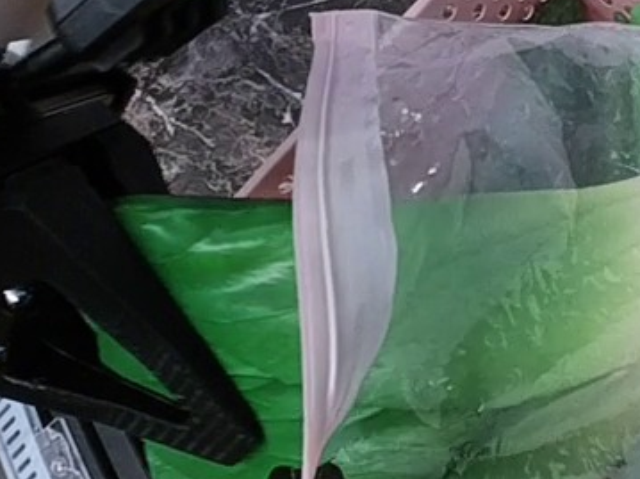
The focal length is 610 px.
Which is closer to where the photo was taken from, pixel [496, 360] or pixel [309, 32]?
pixel [496, 360]
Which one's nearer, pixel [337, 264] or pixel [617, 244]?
pixel [337, 264]
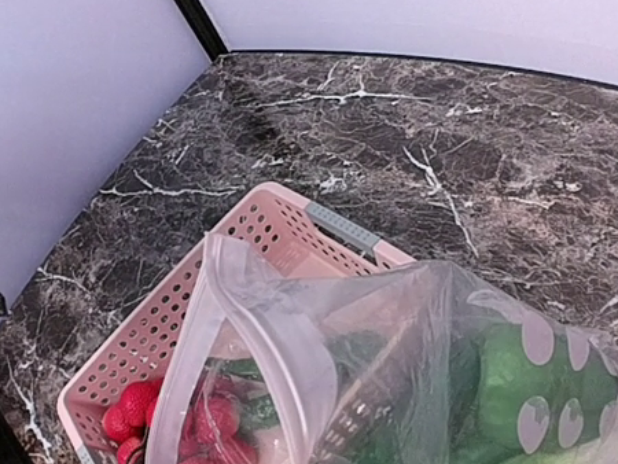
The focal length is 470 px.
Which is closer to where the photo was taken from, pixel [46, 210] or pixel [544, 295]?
pixel [544, 295]
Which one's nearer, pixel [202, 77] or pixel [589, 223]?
pixel [589, 223]
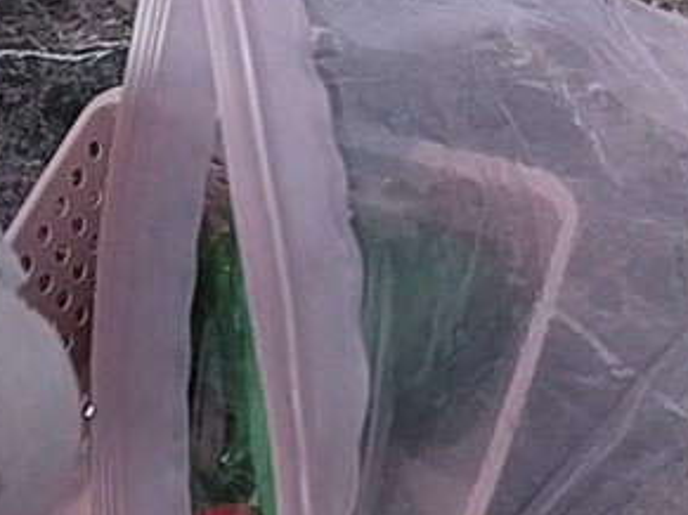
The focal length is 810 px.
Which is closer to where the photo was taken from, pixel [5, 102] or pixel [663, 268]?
pixel [663, 268]
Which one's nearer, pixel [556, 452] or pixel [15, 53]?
pixel [556, 452]
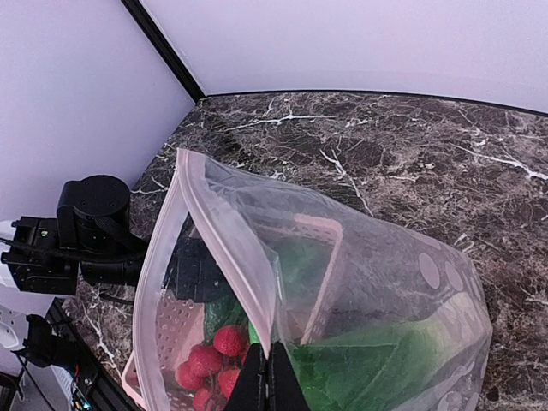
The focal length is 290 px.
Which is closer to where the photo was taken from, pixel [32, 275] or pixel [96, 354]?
pixel [32, 275]
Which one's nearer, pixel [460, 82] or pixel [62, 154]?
pixel [460, 82]
